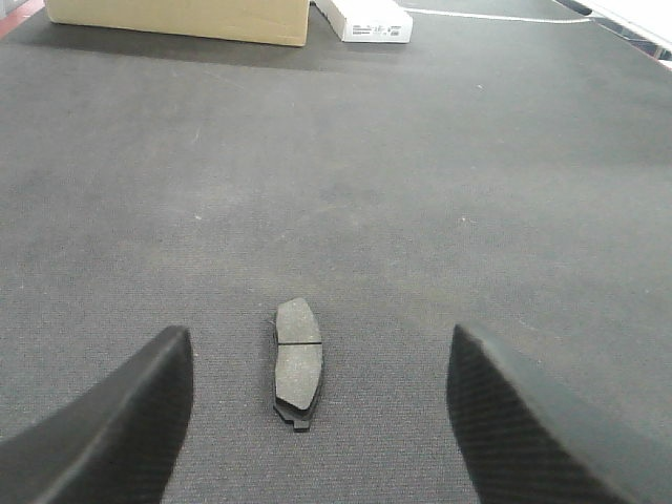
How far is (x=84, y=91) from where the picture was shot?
2.336ft

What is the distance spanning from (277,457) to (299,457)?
1.4 centimetres

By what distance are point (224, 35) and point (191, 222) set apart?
0.550 metres

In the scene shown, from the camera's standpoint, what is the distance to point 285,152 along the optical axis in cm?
63.2

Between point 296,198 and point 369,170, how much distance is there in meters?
0.111

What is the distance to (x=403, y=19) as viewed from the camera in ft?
3.319

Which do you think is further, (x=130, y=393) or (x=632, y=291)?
(x=632, y=291)

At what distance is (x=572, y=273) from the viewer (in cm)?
49.7

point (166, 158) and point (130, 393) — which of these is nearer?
point (130, 393)

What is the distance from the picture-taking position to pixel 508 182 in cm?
62.7

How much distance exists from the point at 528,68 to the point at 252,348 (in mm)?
835

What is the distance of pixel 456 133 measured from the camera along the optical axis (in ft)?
2.370

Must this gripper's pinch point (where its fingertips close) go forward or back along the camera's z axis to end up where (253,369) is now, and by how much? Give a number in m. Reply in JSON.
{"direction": "forward", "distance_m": 0.252}

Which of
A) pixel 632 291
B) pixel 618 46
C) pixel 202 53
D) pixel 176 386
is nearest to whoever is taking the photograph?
pixel 176 386

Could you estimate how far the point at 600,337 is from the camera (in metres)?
0.433

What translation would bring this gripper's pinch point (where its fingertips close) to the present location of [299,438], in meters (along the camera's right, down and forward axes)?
(-0.016, 0.104, 0.215)

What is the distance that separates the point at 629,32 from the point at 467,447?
143.3cm

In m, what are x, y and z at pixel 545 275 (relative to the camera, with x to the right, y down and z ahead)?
(0.207, 0.043, 0.490)

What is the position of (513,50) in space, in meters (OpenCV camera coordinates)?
(0.385, -0.363, 1.062)

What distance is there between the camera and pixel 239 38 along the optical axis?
3.069 feet

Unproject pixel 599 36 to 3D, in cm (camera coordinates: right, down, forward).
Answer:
(63.2, -44.5, 120.5)

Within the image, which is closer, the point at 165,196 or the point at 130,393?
the point at 130,393

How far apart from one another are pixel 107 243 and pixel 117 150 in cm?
17.1

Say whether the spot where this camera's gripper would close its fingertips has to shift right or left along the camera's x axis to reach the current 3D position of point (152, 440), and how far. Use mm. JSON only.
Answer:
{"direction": "left", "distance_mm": 31}

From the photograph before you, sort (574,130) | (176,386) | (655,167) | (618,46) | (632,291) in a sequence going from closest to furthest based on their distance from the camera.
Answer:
1. (176,386)
2. (632,291)
3. (655,167)
4. (574,130)
5. (618,46)

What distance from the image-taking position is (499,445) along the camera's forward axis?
0.094 meters

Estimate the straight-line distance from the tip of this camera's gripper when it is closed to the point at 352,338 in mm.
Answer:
290
